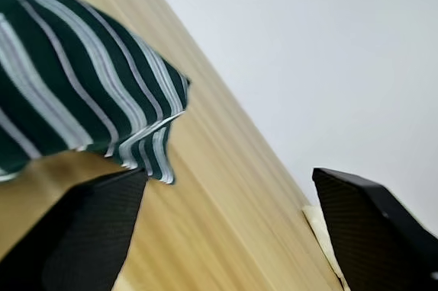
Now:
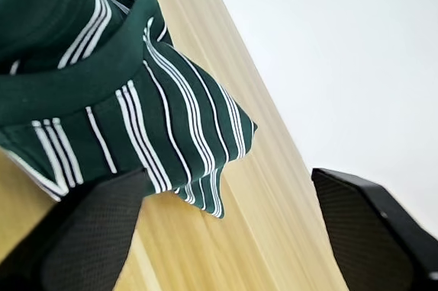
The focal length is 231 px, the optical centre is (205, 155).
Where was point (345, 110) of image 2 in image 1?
[286, 79]
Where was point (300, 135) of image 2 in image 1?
[250, 110]
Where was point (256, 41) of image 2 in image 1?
[193, 20]
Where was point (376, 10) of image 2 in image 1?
out of view
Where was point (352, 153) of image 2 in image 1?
[298, 119]
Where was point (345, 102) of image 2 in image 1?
[285, 72]
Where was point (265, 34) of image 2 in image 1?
[202, 12]
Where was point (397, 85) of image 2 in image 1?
[328, 50]
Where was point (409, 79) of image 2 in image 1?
[337, 43]
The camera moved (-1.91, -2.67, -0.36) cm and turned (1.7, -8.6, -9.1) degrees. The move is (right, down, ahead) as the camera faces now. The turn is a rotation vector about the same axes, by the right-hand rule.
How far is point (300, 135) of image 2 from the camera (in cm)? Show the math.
Same point in image 1: (250, 110)
Lens distortion: small
With the camera's turn undone = (250, 110) rotated by (-1.7, 8.6, 9.1) degrees = (293, 126)
Shift in y = 126 - 135 = -9 px, too small to triangulate
Depth by eye ≈ 66.0 cm
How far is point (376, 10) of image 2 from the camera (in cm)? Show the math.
Same point in image 1: out of view, so can't triangulate
Depth by eye ≈ 53.6 cm
